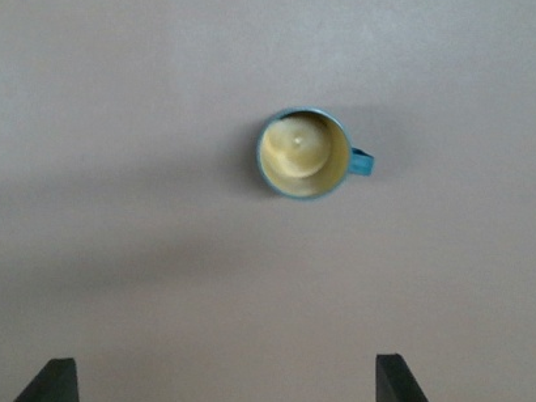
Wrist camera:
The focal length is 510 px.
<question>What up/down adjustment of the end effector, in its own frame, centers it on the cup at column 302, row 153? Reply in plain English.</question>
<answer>Shift 4.2 cm up.</answer>
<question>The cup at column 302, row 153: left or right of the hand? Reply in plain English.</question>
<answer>For the cup at column 302, row 153, it's right.</answer>
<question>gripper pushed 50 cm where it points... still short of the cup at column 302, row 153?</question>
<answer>no</answer>
